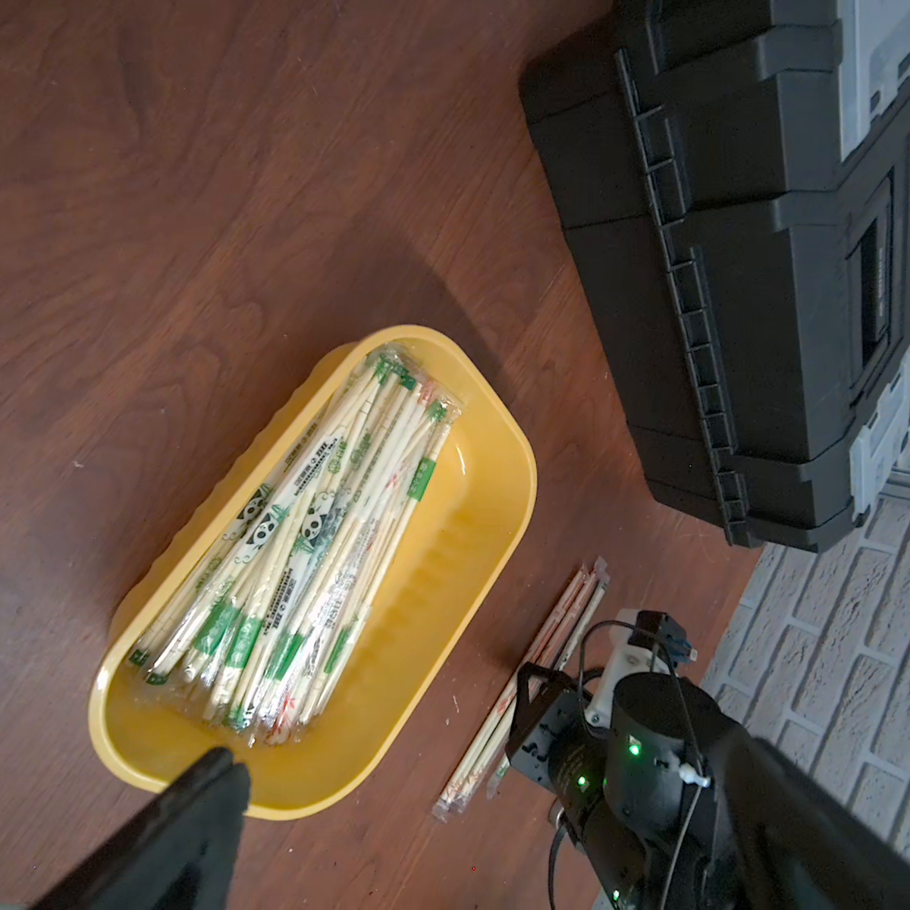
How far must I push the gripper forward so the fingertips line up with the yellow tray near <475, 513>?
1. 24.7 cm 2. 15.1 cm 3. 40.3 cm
1. 24.7 cm
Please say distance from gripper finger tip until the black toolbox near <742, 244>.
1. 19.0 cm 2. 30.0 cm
2. 30.0 cm
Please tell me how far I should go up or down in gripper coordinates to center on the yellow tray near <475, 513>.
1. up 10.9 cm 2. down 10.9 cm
2. down 10.9 cm
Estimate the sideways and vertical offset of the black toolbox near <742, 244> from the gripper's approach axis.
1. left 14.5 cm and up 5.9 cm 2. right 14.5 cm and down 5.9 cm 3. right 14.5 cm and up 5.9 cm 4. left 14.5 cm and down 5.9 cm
3. right 14.5 cm and up 5.9 cm
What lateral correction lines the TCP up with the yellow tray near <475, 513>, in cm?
Left 1.4 cm
